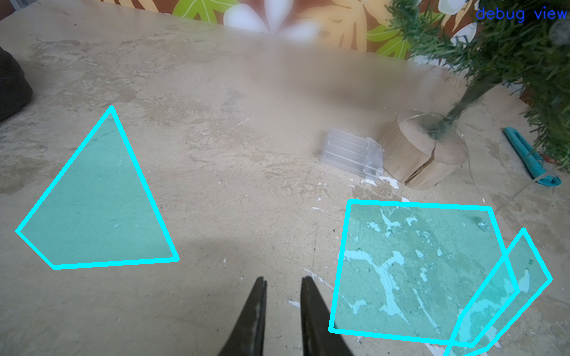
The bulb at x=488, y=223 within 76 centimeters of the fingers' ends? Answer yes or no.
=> Yes.
